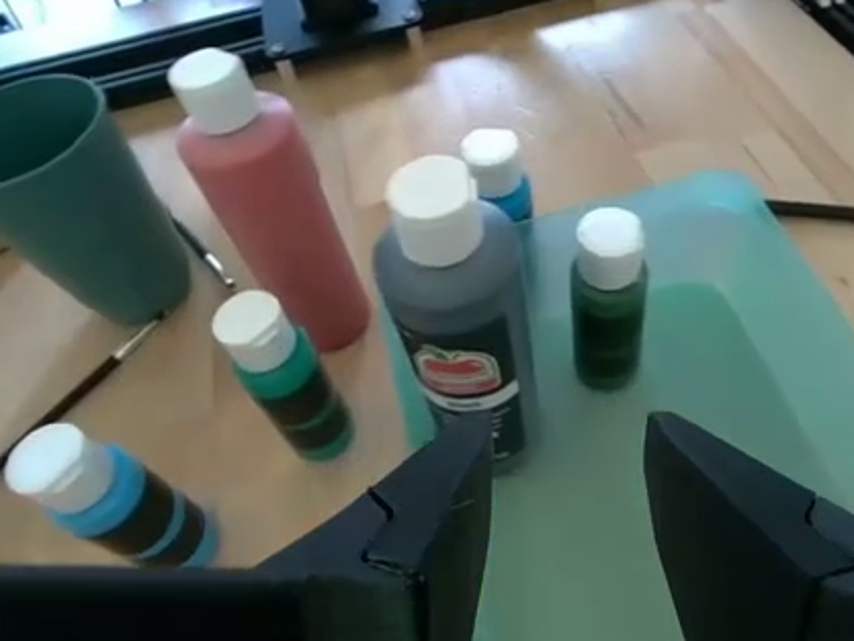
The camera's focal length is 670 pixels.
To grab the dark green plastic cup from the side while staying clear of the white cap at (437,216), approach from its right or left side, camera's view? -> left
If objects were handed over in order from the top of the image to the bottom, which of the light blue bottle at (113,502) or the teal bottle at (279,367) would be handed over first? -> the teal bottle
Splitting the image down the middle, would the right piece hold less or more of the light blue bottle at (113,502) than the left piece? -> less
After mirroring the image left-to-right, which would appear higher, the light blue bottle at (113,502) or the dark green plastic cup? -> the dark green plastic cup
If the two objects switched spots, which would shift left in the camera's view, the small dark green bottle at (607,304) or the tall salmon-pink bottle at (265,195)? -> the small dark green bottle
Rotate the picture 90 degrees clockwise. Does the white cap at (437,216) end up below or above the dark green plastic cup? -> below
